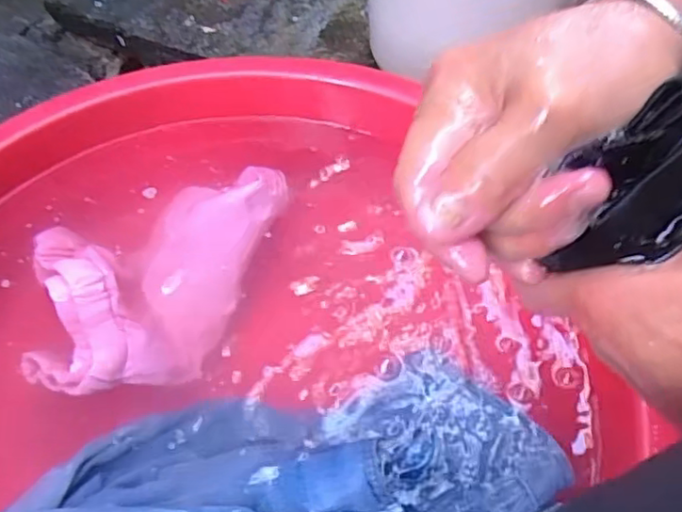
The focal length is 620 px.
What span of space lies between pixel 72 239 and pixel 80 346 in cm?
12.0

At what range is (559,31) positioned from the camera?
0.704 ft

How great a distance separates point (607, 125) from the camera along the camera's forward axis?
210 mm

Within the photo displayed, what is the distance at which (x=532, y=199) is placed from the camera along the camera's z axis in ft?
0.723

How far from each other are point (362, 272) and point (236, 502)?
226 millimetres

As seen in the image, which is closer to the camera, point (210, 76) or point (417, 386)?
point (417, 386)

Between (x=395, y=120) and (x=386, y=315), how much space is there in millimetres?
216

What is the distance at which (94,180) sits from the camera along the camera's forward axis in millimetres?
637

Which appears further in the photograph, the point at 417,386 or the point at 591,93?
the point at 417,386

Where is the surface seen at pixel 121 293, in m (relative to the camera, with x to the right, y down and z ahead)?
(-0.210, 0.036, 0.594)

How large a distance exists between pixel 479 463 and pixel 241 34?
0.756 m

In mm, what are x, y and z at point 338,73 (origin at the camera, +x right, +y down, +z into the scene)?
(-2, -191, 649)

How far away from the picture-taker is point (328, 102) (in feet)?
2.172

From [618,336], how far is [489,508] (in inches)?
11.32

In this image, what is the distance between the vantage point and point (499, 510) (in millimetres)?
456

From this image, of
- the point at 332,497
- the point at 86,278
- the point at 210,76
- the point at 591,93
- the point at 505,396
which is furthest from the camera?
the point at 210,76

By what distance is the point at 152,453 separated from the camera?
504 mm

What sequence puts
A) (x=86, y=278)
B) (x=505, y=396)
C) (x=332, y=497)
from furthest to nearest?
(x=86, y=278) → (x=505, y=396) → (x=332, y=497)

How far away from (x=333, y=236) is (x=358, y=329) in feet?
0.340

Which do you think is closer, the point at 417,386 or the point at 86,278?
the point at 417,386

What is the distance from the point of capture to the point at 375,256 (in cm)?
58.8

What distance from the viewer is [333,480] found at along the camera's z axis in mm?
463

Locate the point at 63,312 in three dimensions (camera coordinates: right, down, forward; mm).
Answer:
(-249, 50, 555)
